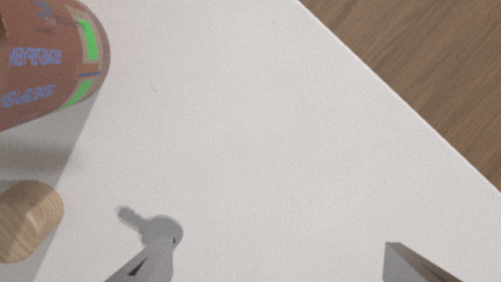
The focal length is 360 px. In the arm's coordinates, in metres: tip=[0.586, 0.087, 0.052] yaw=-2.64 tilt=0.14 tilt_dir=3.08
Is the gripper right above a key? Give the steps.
Key: at (154, 226)
Where the gripper would land: (242, 157)
Error right in the picture: about -0.050 m
Error up in the picture: about -0.040 m
Picture right, in the arm's axes = (cos(yaw), sin(yaw)) = (cos(-2.64), sin(-2.64)) = (-0.877, -0.481)
Picture up, in the arm's axes = (-sin(yaw), cos(yaw)) = (0.481, -0.877)
Move = error right * picture right + error up * picture up = -0.050 * (-0.877, -0.481) + (-0.040) * (0.481, -0.877) = (0.025, 0.059) m
Target = tip + move = (0.586, 0.087) + (0.025, 0.059) = (0.611, 0.146) m
Distance to move = sqrt(0.025^2 + 0.059^2) = 0.064 m
Lined up (within 0.02 m)? 0.064 >= 0.02, so no
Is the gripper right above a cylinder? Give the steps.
Cylinder: at (18, 221)
Where the gripper would land: (242, 157)
Error right in the picture: about -0.107 m
Error up in the picture: about -0.021 m
Picture right, in the arm's axes = (cos(yaw), sin(yaw)) = (cos(-2.64), sin(-2.64)) = (-0.877, -0.481)
Picture up, in the arm's axes = (-sin(yaw), cos(yaw)) = (0.481, -0.877)
Move = error right * picture right + error up * picture up = -0.107 * (-0.877, -0.481) + (-0.021) * (0.481, -0.877) = (0.084, 0.070) m
Target = tip + move = (0.586, 0.087) + (0.084, 0.070) = (0.670, 0.157) m
Distance to move = sqrt(0.084^2 + 0.070^2) = 0.109 m
Lined up (within 0.02 m)? 0.109 >= 0.02, so no
